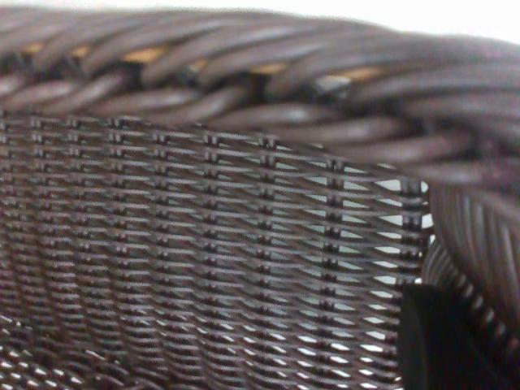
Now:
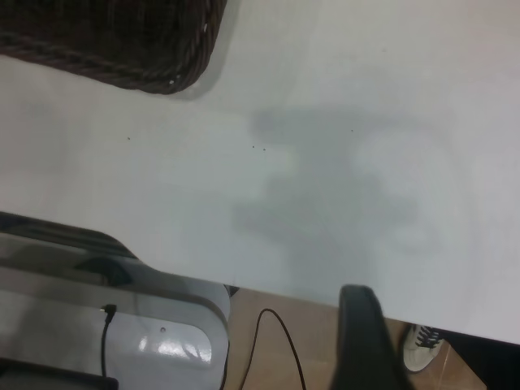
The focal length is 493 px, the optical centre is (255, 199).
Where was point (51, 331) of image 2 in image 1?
out of view
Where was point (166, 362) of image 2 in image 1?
out of view
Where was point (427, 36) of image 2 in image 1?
out of view
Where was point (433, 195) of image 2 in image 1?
out of view
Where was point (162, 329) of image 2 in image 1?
out of view
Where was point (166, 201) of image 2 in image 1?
out of view
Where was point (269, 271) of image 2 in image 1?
out of view
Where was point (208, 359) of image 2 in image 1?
out of view
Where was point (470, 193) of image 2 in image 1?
out of view
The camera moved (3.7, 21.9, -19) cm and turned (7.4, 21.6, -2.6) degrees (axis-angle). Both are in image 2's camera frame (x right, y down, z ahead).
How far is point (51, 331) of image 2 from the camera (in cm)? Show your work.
Same point in image 1: out of view, so can't triangulate
Depth ≈ 76.2 cm
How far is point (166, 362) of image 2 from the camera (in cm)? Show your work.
Same point in image 1: out of view, so can't triangulate
Depth ≈ 78.2 cm
